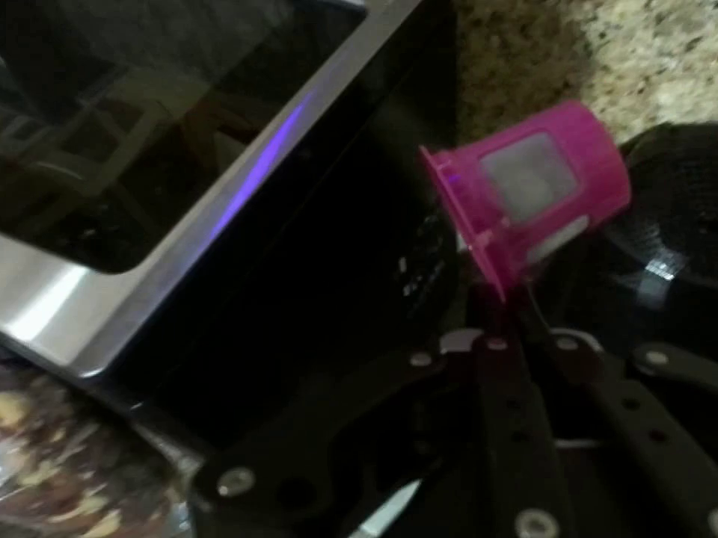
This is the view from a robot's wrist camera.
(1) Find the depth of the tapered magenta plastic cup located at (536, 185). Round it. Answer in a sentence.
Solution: The depth is 14 centimetres.
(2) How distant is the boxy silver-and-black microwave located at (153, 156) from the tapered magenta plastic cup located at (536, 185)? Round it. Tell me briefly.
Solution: Somewhere around 17 centimetres.
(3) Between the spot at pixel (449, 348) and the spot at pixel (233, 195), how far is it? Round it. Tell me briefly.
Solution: Estimated: 12 centimetres.
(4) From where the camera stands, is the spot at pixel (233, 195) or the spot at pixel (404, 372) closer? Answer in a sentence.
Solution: The spot at pixel (404, 372) is nearer.
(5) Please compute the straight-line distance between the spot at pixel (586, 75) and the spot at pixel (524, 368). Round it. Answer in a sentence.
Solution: It comes to 27 centimetres.
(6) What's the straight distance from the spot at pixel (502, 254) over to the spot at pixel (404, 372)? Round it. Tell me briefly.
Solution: Best guess: 5 centimetres.
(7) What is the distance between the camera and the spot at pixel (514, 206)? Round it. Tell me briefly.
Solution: About 14 centimetres.
